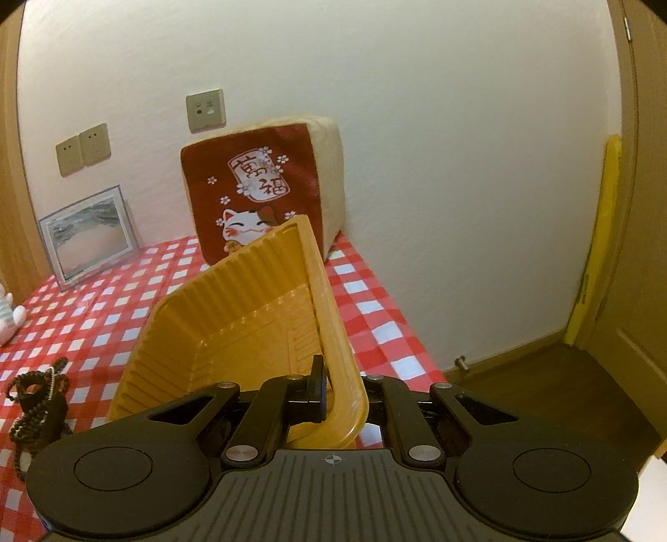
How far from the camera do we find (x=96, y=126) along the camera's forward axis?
49.9 centimetres

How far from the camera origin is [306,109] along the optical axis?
0.61m

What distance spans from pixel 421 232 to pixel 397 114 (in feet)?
1.06

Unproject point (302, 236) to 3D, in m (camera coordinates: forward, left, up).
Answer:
(0.248, 0.024, 0.042)

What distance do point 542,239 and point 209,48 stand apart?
46.06 inches

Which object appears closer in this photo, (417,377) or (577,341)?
(417,377)

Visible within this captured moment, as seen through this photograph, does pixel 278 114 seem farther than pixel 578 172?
No

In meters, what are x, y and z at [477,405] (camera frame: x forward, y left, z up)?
(0.075, -0.040, -0.032)

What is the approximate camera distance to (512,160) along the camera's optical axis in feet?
2.52

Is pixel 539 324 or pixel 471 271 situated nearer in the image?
pixel 471 271

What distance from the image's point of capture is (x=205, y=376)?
0.25 m

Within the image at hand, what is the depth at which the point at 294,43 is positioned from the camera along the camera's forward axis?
1.729 ft

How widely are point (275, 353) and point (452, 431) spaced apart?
0.18 metres

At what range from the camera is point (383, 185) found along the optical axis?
2.425ft

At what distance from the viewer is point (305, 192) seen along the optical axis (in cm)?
42.2

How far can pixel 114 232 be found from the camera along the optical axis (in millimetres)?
563

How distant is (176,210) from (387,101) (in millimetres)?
561
